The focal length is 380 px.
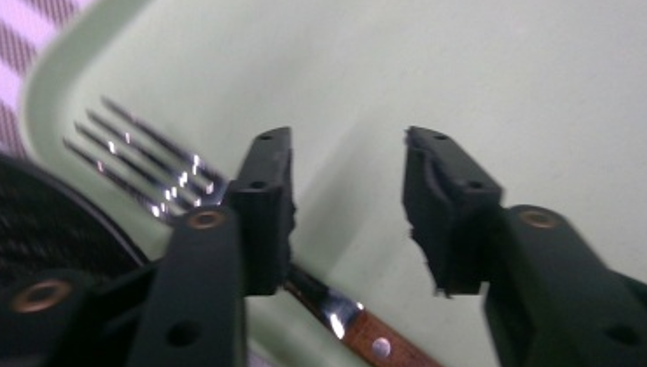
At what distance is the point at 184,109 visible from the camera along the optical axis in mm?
139

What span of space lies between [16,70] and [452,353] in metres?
0.189

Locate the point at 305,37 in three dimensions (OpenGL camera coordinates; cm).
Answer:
(-0.7, 5.7, -14.7)

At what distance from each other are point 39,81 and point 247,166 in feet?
0.309

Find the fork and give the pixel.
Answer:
(215, 200)

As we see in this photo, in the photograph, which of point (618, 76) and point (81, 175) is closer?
point (81, 175)

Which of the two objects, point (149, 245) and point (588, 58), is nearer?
point (149, 245)

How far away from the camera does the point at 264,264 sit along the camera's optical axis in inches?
3.23

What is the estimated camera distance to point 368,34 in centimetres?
14.9

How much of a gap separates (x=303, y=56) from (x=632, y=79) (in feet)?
0.444

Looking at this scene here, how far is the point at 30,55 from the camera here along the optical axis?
0.465 ft

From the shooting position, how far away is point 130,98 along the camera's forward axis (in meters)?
0.138

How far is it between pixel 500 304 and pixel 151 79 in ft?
0.438

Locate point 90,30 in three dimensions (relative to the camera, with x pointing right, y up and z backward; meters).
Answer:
(-0.083, 0.055, -0.133)

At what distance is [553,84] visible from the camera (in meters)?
0.151

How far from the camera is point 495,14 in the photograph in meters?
0.154

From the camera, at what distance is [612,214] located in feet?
0.475

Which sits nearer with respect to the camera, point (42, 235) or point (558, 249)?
point (558, 249)
